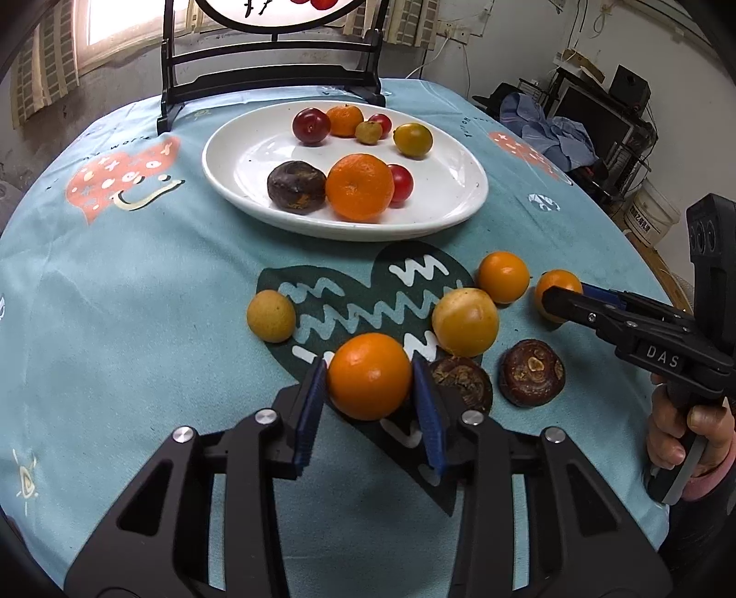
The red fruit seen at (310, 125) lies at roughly 24.2 cm from the camera.
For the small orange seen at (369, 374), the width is 3.5 cm.
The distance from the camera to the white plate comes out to 23.8 cm.
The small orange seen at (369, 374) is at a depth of 10.7 cm.
